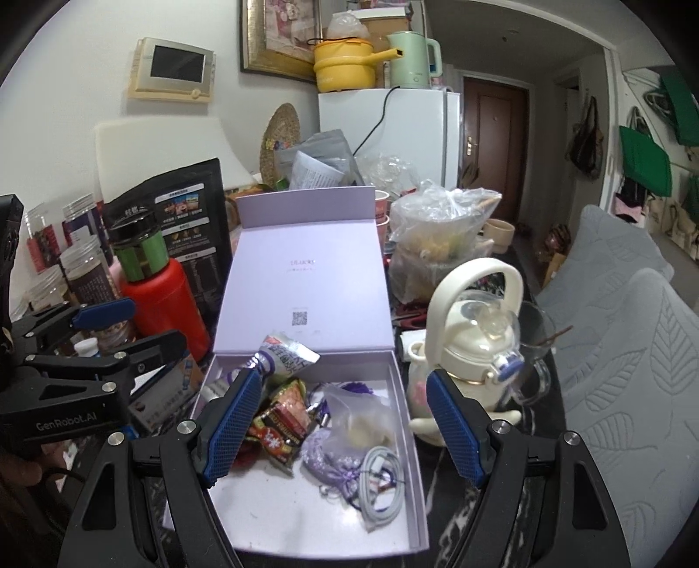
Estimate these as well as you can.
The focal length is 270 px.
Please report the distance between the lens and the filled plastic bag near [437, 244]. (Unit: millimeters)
About 401 mm.
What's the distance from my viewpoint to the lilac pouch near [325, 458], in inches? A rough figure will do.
About 9 in.
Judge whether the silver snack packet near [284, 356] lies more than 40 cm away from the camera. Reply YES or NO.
NO.
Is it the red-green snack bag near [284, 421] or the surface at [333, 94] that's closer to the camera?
The red-green snack bag near [284, 421].
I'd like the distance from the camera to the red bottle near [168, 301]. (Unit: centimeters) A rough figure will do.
About 30 cm.
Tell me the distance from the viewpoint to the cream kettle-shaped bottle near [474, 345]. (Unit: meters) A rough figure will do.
About 0.18 m.
